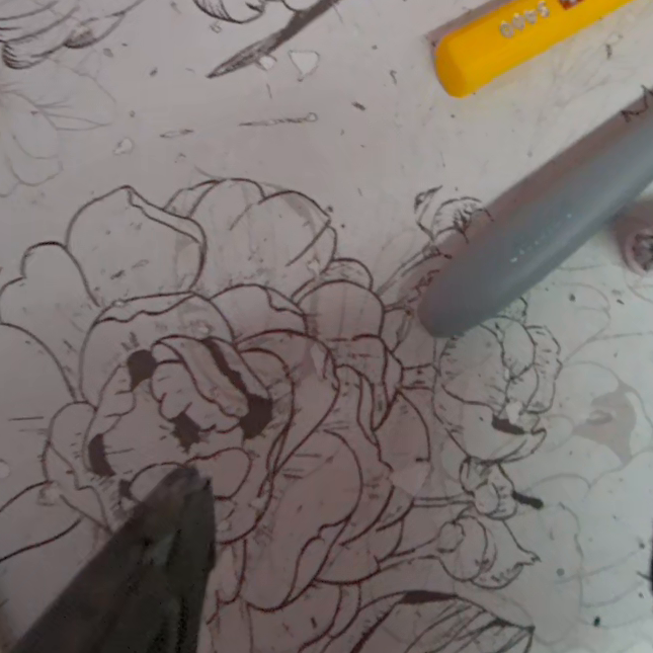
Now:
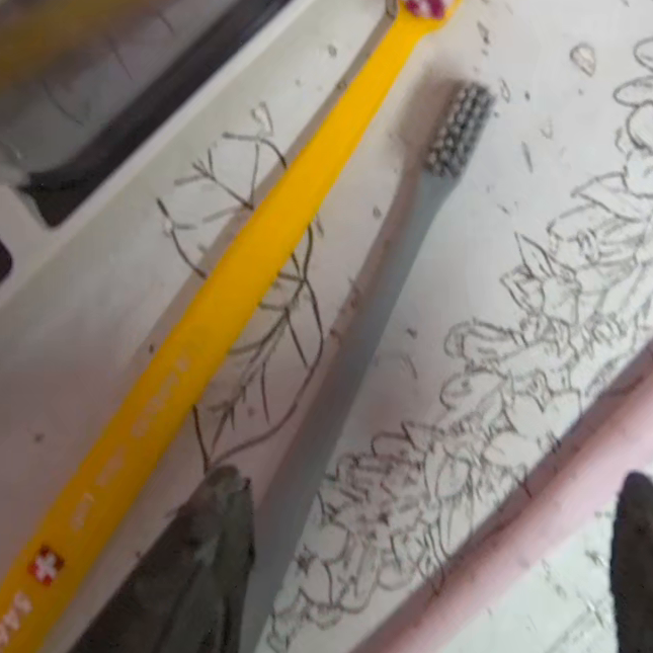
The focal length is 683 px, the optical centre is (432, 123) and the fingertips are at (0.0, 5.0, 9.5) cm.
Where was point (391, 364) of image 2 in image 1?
out of view
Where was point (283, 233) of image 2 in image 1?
out of view
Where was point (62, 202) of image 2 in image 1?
out of view
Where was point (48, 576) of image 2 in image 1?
[568, 1]
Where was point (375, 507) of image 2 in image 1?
out of view
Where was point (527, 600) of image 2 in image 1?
out of view
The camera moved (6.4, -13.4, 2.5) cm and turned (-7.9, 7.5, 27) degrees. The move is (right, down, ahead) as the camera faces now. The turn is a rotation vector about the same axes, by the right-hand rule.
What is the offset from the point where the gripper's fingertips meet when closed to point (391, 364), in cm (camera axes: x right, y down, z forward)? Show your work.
Same point in image 1: out of view, so can't triangulate
Depth ≈ 14.2 cm
Right of the camera ≈ -0.9 cm
Down from the camera ≈ 4.7 cm
Offset = (right, down, depth) - fingertips = (-0.9, 4.7, 14.2) - (0.0, 5.0, 9.5) = (-0.9, -0.3, 4.7) cm
Between the fingers? no
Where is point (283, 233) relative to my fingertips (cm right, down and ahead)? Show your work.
Same point in image 1: out of view, so can't triangulate
Depth ≈ 14.1 cm
Right of the camera ≈ -3.1 cm
Down from the camera ≈ 2.1 cm
Offset = (right, down, depth) - fingertips = (-3.1, 2.1, 14.1) - (0.0, 5.0, 9.5) = (-3.1, -2.9, 4.6) cm
Between the fingers? no
